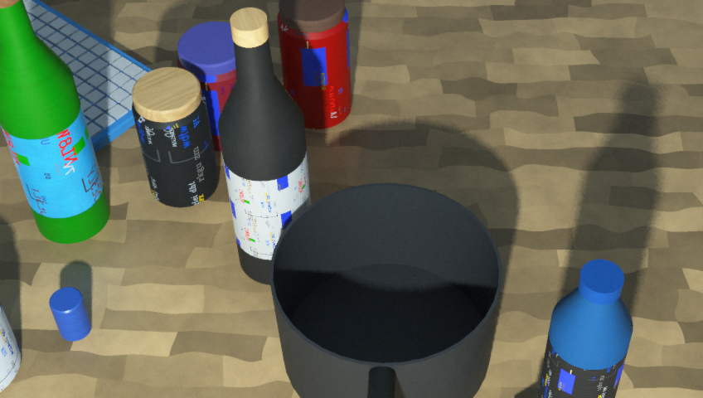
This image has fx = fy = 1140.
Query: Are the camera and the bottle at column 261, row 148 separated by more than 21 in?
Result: yes
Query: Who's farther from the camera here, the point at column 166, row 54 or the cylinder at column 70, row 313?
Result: the point at column 166, row 54
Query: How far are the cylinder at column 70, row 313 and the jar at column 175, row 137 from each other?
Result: 7.7 in
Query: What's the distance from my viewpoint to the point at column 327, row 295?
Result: 43.2 in
